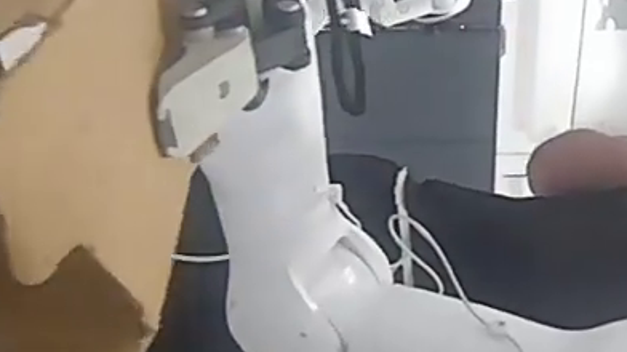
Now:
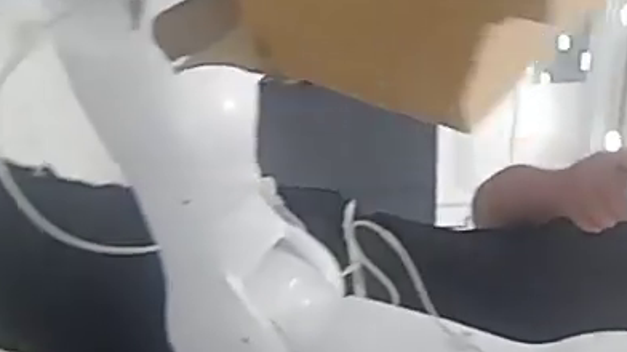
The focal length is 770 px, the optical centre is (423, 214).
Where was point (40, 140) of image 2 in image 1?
hidden
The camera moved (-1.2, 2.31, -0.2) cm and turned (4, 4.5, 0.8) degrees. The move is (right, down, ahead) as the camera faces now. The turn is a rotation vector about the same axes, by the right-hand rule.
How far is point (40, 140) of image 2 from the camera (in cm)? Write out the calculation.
Match in image 1: hidden, so can't triangulate
Depth by eye ≈ 247.0 cm
